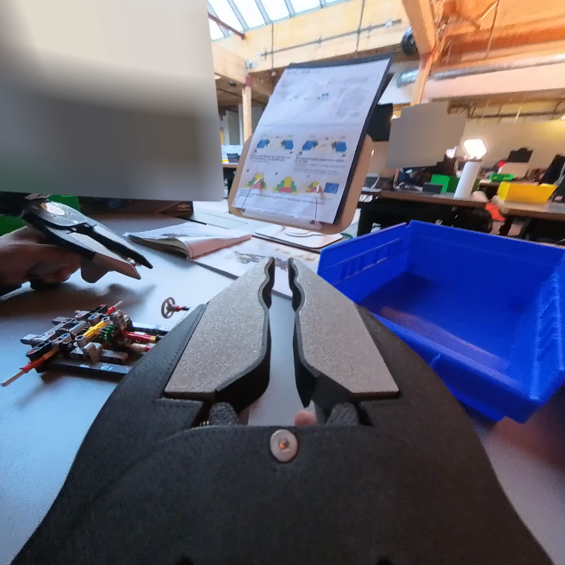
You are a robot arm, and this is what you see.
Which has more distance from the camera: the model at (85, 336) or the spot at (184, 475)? The model at (85, 336), by depth.
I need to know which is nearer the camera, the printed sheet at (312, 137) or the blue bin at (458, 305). Pretty sure it's the blue bin.
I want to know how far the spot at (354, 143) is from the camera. Close to 20.6 inches.
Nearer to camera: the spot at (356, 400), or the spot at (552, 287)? Pretty sure it's the spot at (356, 400).
